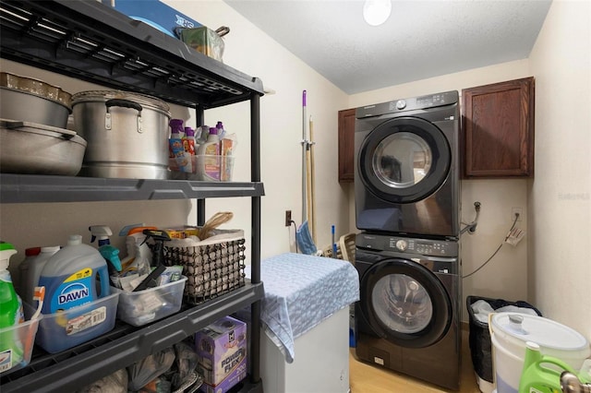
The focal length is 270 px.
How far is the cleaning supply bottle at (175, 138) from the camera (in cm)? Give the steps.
Opposite edges: (176, 118), (176, 157)
Real size: about 14.0 cm
Apparent size = 157 - 118 = 39 px
Distance from the camera = focal length * real size / apparent size = 270 * 14.0 / 39 = 96.9 cm
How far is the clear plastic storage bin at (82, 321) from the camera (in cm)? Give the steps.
Opposite edges: (35, 339), (117, 309)
Real size: about 20.8 cm
Apparent size = sqrt((117 - 35)^2 + (339 - 309)^2) = 87 px
Distance from the camera = focal length * real size / apparent size = 270 * 20.8 / 87 = 64.6 cm
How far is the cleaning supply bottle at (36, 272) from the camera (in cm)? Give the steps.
Opposite edges: (55, 245), (26, 303)
Real size: about 17.0 cm
Apparent size = sqrt((55 - 26)^2 + (303 - 245)^2) = 65 px
Distance from the camera = focal length * real size / apparent size = 270 * 17.0 / 65 = 70.6 cm
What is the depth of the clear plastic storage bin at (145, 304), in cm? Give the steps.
Opposite edges: (117, 309), (183, 297)
Real size: about 18.9 cm
Apparent size = sqrt((183 - 117)^2 + (309 - 297)^2) = 67 px
Distance from the camera = focal length * real size / apparent size = 270 * 18.9 / 67 = 76.2 cm
